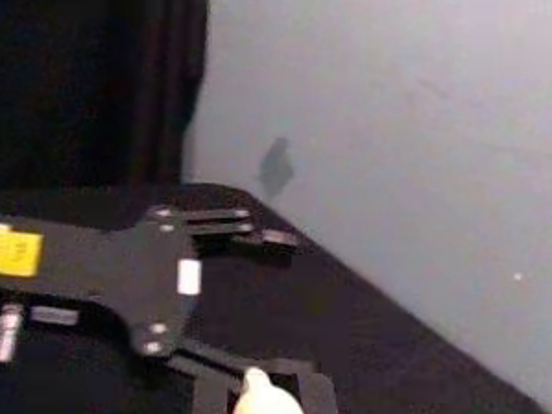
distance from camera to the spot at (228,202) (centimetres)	81
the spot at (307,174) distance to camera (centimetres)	75
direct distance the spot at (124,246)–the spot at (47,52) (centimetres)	63
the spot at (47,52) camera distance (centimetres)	88
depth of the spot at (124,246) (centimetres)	33
